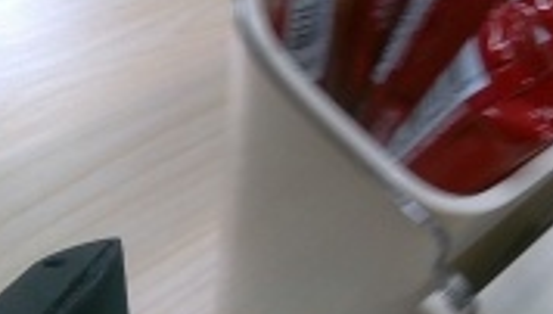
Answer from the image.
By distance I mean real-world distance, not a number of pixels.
Straight-line distance, the spot at (461, 107) to the spot at (302, 209): 3.7 cm.
Between the spot at (551, 253) and the spot at (76, 51), the object deeper in the scene is the spot at (76, 51).
Measured from the camera, the spot at (169, 191) is 27.3 cm away.
From the lens, the spot at (200, 253) is about 25.4 cm away.
The spot at (4, 262) is more remote from the camera than the spot at (461, 107) by 12.2 cm.
